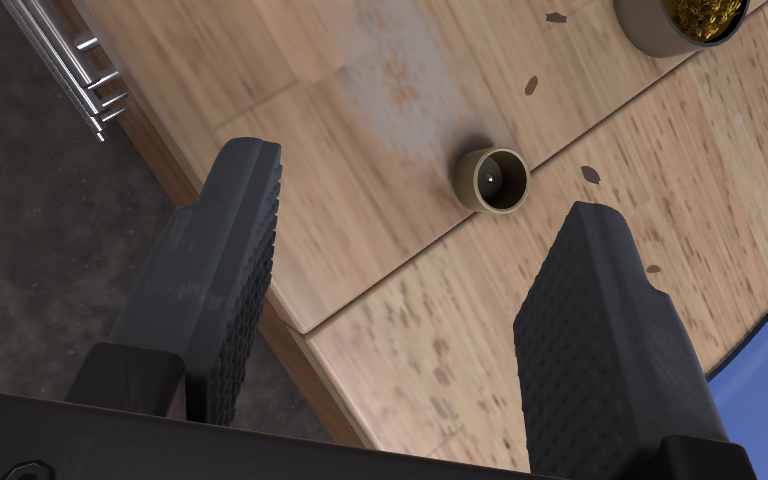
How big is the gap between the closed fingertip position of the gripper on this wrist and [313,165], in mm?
156

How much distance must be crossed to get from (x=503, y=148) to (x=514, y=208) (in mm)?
28

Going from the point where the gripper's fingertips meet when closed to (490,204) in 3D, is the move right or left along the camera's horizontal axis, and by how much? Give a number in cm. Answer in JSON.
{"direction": "right", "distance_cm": 4.7}

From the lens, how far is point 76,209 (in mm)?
1026

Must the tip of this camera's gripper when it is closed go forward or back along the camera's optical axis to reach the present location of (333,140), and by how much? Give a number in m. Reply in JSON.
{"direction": "forward", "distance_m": 0.151}

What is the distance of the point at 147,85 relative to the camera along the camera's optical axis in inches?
9.87

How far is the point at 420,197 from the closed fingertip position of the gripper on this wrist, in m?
0.17

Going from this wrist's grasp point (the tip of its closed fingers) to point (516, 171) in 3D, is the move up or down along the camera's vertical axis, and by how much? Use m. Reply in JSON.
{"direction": "up", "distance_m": 0.034}

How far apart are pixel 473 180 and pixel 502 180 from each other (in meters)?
0.04

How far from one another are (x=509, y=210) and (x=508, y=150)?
2.8 centimetres

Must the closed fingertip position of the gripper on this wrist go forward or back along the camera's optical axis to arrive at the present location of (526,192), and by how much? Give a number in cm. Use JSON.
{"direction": "forward", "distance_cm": 16.6}

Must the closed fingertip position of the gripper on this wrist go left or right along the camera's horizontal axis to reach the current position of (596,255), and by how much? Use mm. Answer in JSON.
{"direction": "right", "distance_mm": 31}

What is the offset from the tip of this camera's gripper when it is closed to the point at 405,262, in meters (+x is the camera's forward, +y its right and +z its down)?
(0.171, 0.005, 0.010)

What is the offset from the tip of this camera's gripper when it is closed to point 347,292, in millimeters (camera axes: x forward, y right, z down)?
(158, -22, 23)

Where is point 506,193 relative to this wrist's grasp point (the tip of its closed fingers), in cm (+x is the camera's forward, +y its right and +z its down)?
(17.9, 5.5, -2.3)

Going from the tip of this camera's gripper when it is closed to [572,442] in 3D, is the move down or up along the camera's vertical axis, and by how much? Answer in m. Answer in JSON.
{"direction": "down", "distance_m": 0.032}

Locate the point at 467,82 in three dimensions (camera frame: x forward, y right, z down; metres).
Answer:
(0.307, 0.041, -0.076)

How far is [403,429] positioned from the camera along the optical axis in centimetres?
30.5

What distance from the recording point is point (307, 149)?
0.911 ft

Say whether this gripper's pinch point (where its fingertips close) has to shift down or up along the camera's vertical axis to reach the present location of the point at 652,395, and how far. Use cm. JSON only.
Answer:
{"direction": "down", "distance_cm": 2.1}
